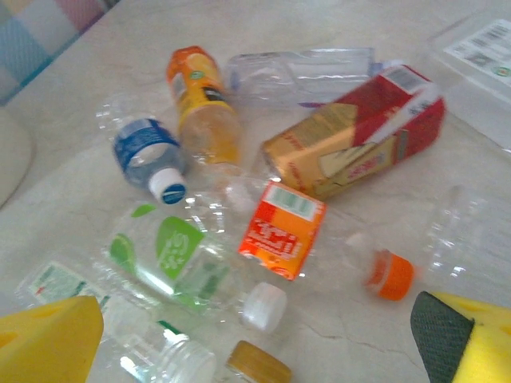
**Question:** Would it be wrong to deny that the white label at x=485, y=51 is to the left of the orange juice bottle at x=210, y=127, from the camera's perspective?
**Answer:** no

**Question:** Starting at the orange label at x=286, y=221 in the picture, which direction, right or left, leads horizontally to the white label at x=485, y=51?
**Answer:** right

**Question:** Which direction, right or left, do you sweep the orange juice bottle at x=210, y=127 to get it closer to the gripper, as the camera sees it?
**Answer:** right

